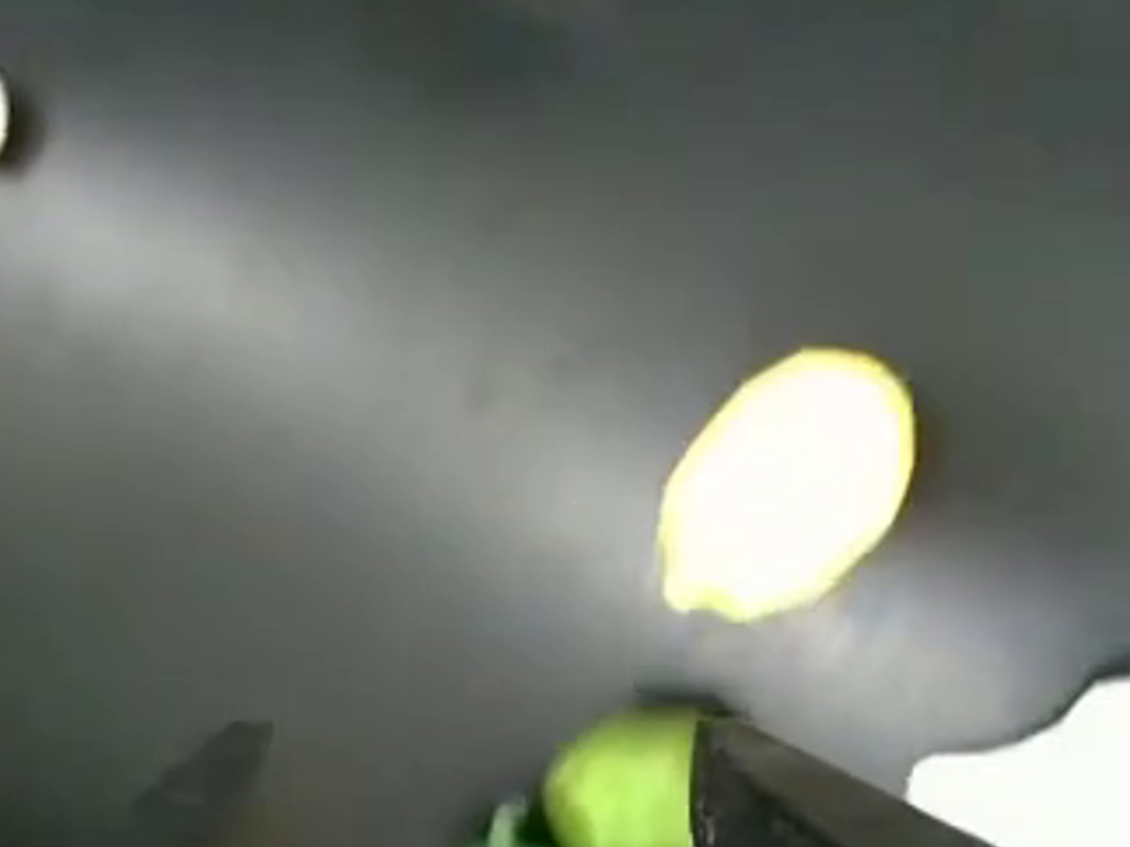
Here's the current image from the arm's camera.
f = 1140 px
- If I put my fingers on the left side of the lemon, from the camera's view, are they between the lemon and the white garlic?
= no
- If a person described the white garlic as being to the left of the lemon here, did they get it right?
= no
